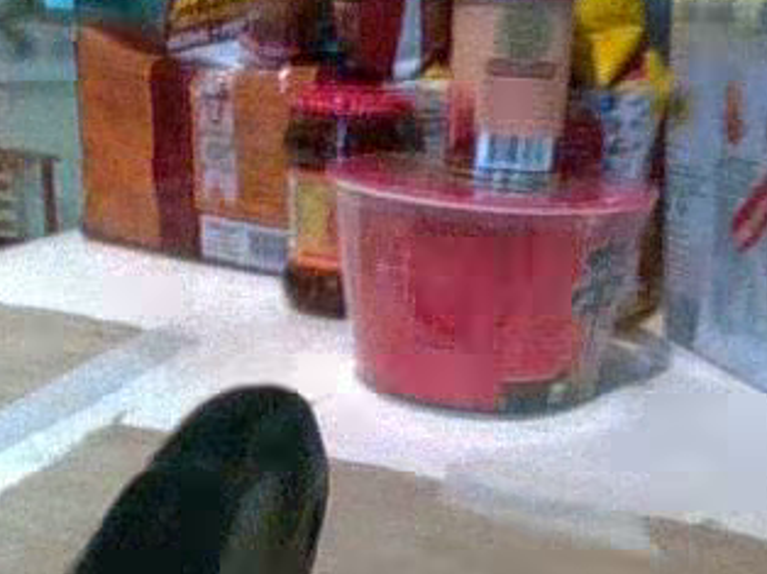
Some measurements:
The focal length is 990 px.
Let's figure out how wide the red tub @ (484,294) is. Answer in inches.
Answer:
Around 4.3 in, I'd say.
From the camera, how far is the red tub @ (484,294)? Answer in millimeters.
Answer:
Around 357 mm.
